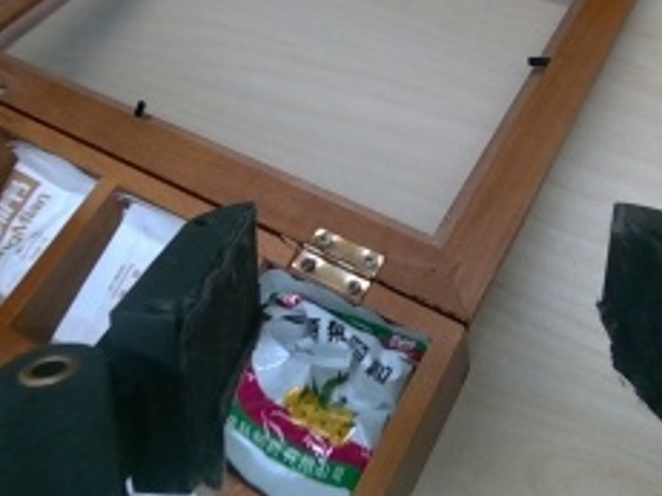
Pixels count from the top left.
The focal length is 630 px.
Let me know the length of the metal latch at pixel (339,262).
That's around 2 cm.
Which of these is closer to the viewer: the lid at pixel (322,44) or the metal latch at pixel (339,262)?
Looks like the metal latch.
